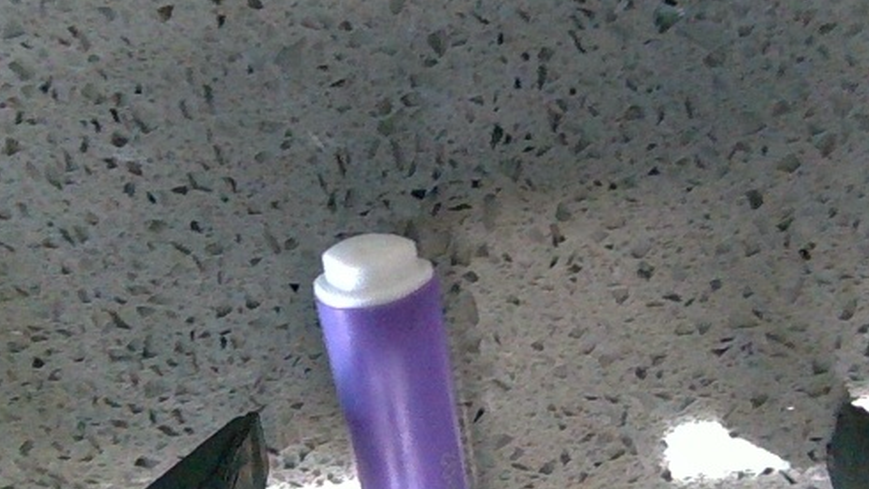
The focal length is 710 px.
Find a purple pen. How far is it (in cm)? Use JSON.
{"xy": [377, 291], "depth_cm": 8.6}
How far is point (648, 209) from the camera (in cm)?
9.2
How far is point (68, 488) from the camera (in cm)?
10.8
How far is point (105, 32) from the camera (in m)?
0.086
